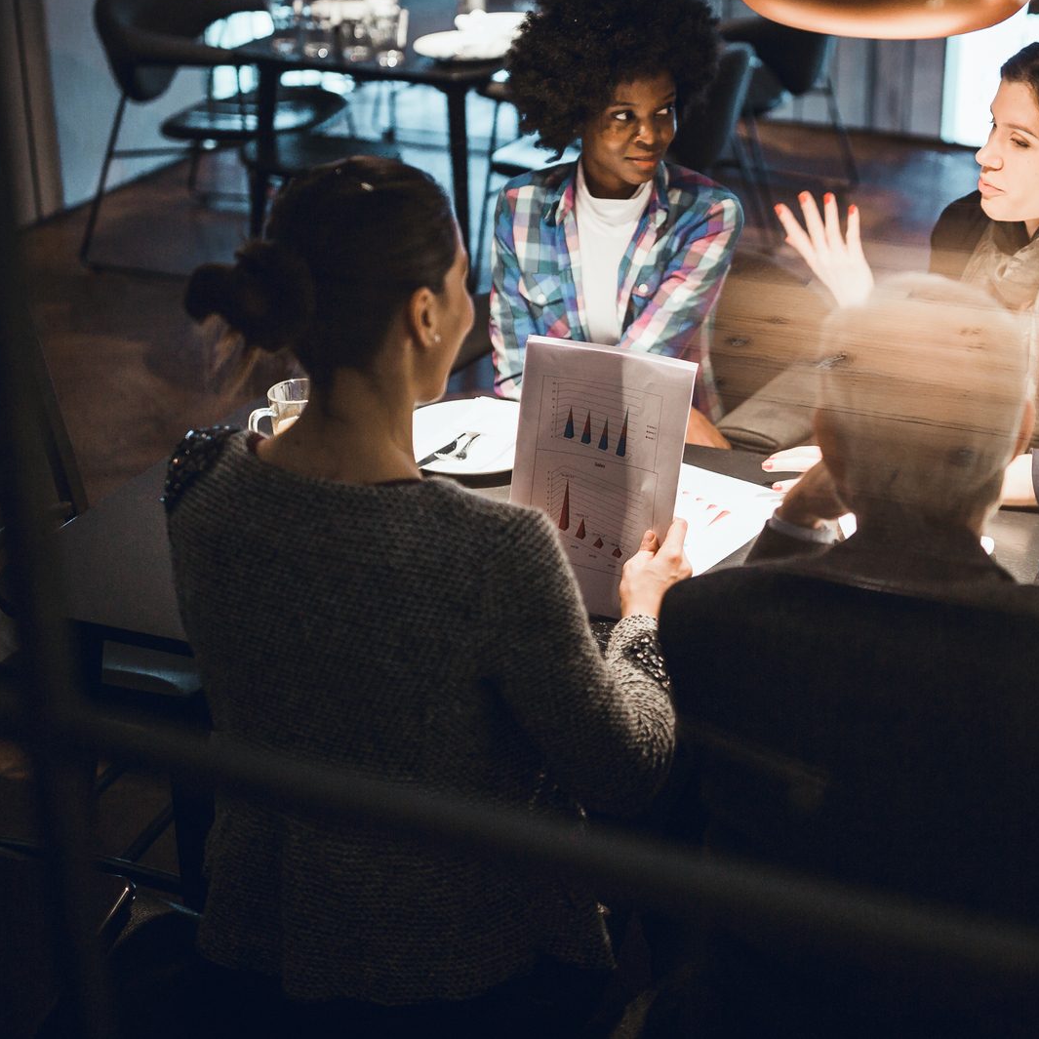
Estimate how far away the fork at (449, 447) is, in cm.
199.4
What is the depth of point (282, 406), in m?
1.831
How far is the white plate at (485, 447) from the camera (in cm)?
205.5
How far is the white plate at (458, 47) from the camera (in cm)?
410.2
